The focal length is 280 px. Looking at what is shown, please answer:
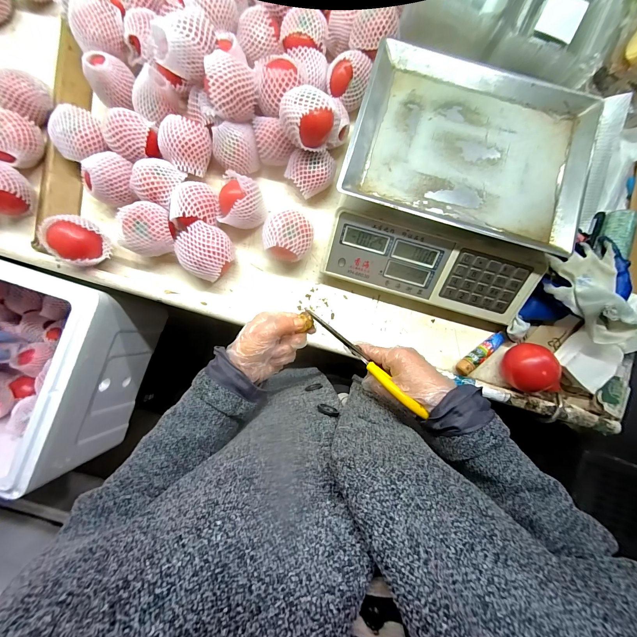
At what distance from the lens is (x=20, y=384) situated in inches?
24.86

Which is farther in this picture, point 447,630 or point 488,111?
point 488,111

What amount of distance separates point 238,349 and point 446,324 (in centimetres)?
37.5

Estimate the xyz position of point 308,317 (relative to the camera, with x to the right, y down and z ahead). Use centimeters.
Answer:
(-1.3, -0.1, 35.6)

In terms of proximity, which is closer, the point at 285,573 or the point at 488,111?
the point at 285,573

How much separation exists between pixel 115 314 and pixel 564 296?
0.794 m

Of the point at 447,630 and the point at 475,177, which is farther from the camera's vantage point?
the point at 475,177

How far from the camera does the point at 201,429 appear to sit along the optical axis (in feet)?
1.030

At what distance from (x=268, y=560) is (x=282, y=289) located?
41.6 cm

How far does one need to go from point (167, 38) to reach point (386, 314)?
0.523 meters

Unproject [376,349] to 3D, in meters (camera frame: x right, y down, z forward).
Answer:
(0.074, 0.040, 0.355)

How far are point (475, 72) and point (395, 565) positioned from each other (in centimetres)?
59.6

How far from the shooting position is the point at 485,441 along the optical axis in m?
0.283

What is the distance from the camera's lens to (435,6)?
16.79 inches

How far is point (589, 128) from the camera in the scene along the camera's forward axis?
41.3 centimetres

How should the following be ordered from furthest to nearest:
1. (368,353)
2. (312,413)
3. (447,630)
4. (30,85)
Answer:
1. (30,85)
2. (368,353)
3. (312,413)
4. (447,630)

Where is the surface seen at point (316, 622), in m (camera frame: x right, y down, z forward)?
(-0.001, 0.127, 0.115)

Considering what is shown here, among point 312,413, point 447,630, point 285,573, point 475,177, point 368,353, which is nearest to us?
point 447,630

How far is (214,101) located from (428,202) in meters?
0.359

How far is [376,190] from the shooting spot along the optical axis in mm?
409

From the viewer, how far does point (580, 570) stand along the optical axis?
221 mm

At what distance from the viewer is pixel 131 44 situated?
0.483 meters

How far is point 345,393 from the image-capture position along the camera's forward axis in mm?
363
